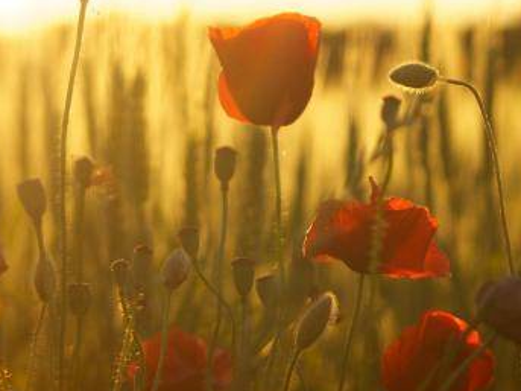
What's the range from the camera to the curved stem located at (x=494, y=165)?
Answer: Approx. 80.3 cm.
